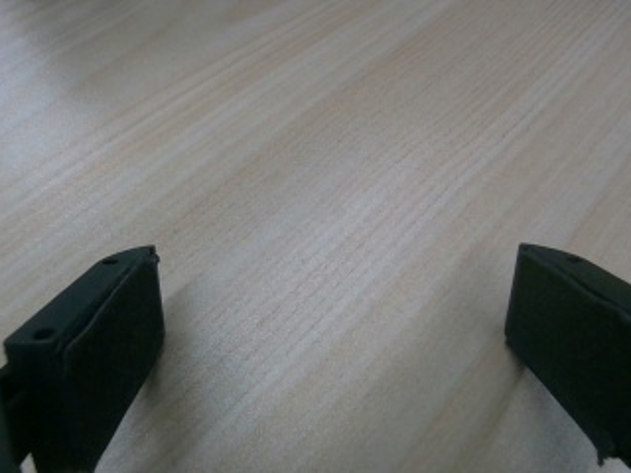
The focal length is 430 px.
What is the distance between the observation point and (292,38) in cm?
15.8

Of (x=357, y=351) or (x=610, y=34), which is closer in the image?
(x=357, y=351)

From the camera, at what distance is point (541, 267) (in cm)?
8.0

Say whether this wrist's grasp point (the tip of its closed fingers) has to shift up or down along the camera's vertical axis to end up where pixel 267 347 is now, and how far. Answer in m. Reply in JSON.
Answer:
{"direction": "down", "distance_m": 0.019}

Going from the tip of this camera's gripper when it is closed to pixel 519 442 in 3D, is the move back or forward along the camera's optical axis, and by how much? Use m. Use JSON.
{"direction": "back", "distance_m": 0.019}

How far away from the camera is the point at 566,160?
0.135m

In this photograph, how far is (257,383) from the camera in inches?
3.87

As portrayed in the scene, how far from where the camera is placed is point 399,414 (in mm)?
97

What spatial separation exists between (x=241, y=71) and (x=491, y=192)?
9.2 centimetres

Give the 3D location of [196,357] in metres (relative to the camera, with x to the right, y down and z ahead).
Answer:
(-0.028, 0.029, 0.100)

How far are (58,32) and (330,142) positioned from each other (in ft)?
0.369

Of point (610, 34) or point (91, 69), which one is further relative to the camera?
point (610, 34)

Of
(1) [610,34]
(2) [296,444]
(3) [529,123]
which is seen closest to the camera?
(2) [296,444]

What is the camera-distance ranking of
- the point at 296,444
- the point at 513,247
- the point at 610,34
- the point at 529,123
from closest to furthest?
the point at 296,444 < the point at 513,247 < the point at 529,123 < the point at 610,34

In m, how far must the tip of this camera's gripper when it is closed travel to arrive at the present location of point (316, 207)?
0.019

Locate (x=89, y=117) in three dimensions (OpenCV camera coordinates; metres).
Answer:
(-0.073, -0.039, 0.135)

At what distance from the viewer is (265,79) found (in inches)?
5.78

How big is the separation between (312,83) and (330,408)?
105 mm

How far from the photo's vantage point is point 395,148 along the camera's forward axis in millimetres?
134

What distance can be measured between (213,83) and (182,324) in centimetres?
8.4

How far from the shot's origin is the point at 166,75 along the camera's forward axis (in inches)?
5.74

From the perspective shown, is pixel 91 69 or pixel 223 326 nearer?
pixel 223 326

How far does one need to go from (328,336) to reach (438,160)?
65mm

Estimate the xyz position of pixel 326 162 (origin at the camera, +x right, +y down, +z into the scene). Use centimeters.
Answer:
(0.3, -2.2, 13.1)

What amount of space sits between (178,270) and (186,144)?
0.043 meters

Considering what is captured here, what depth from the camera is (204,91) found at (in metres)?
0.143

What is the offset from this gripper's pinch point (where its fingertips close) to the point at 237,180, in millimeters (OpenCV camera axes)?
(-29, -24, 12)
